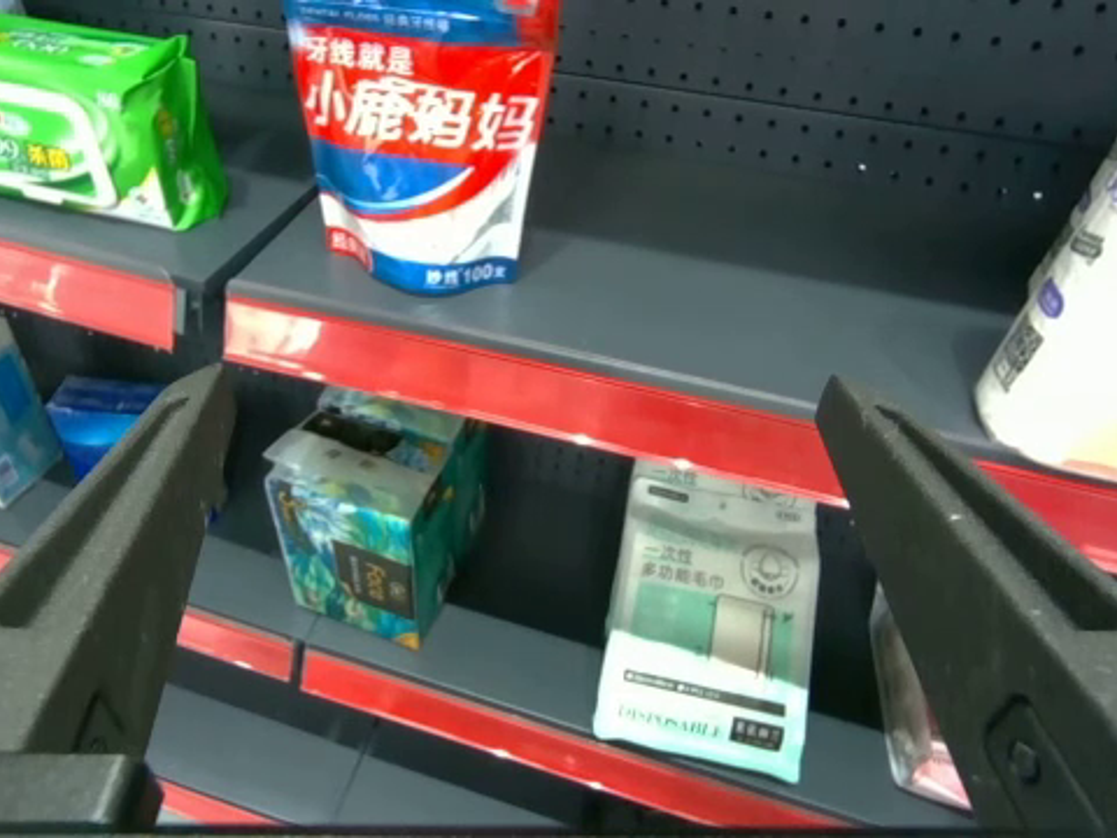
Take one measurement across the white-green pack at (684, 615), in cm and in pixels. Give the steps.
True span ~ 16.9 cm
Endpoints: (611, 603), (813, 637)
Span in pixels = sqrt((813 - 611)**2 + (637 - 603)**2) = 205 px
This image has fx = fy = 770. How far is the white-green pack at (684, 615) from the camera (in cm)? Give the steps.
Distance = focal length * true span / span in pixels = 770 * 16.9 / 205 = 63.5 cm
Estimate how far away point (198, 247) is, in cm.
46.1
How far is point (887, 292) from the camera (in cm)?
46.6
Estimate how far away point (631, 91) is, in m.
0.57
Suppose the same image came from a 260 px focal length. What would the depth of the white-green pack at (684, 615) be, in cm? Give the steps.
Distance = focal length * true span / span in pixels = 260 * 16.9 / 205 = 21.4 cm
